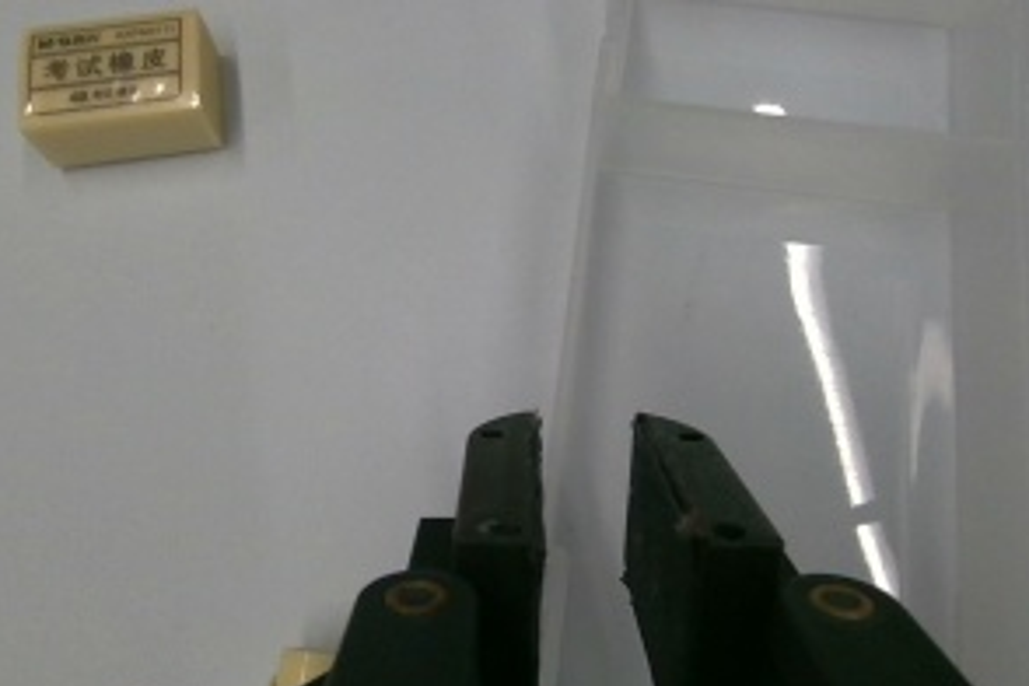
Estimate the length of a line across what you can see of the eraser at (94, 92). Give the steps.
Physical span ≈ 3.4 cm
Edges: (20, 102), (218, 78)
Span in the image = √((218 − 20)² + (102 − 78)²) = 199 px
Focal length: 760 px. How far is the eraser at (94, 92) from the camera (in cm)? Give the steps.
Distance = focal length × physical span / span in the image = 760 × 3.4 / 199 = 13.0 cm
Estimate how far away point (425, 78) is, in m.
0.15
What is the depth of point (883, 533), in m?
0.12
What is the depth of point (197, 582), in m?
0.12
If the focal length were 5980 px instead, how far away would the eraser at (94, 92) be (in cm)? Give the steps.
Distance = focal length × physical span / span in the image = 5980 × 3.4 / 199 = 102.2 cm
